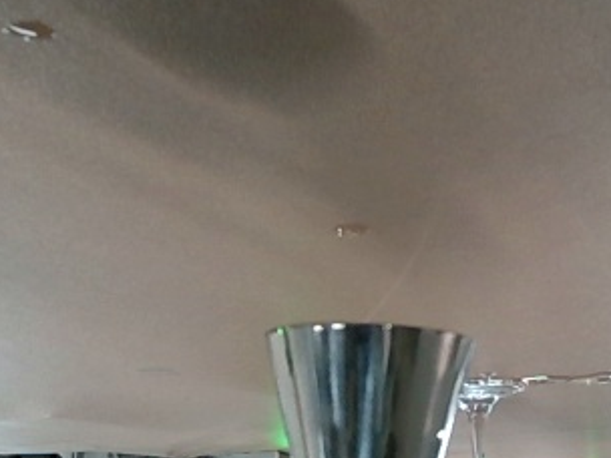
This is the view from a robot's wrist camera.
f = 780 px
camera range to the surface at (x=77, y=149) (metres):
0.194
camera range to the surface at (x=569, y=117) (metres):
0.172
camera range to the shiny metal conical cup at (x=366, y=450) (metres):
0.132
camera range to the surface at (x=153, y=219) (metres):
0.236
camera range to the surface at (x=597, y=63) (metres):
0.152
